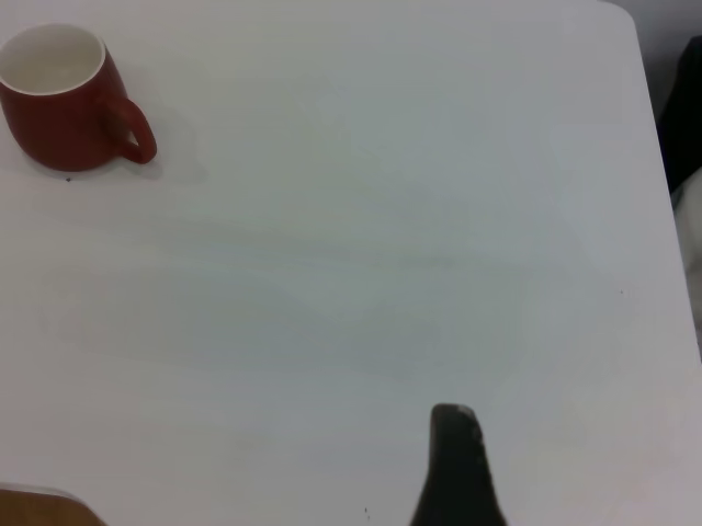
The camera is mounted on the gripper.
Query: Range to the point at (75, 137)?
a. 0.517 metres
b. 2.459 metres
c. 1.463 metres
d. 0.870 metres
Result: a
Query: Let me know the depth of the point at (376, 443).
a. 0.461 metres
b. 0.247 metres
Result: a
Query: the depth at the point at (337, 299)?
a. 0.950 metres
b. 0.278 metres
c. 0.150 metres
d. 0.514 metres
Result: d
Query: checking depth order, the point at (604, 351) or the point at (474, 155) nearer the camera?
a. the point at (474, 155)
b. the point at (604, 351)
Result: b
